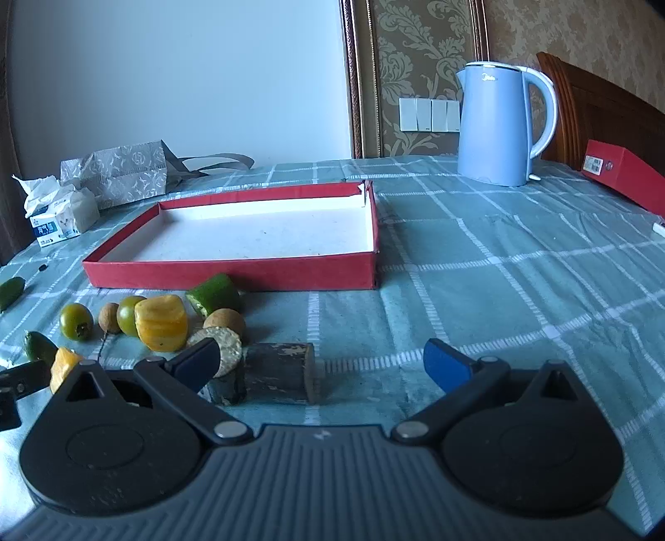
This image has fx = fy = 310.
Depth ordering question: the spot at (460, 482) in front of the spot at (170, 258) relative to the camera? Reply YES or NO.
YES
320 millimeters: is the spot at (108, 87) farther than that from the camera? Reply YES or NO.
YES
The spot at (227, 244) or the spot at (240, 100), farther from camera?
spot at (240, 100)
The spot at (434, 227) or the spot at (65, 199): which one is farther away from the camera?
spot at (65, 199)
